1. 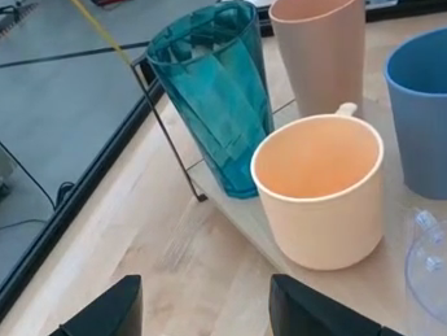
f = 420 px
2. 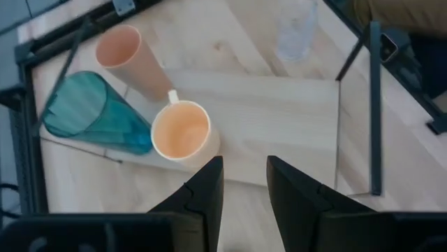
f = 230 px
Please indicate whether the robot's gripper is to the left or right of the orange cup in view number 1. Left
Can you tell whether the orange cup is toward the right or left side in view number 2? Left
